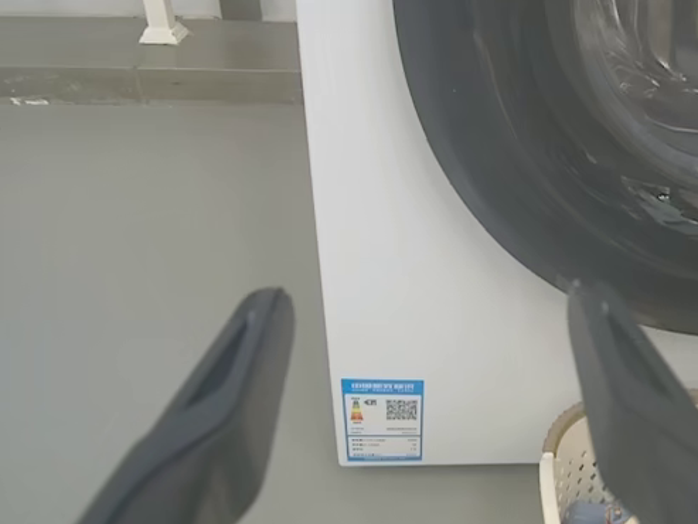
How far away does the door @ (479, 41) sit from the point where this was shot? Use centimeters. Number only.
36
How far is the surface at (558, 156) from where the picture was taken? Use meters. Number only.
0.41
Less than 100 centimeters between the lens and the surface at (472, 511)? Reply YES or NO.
YES
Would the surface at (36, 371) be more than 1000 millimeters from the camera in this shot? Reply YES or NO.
NO
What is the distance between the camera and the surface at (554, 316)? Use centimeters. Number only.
51
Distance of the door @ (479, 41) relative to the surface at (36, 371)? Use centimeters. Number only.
59
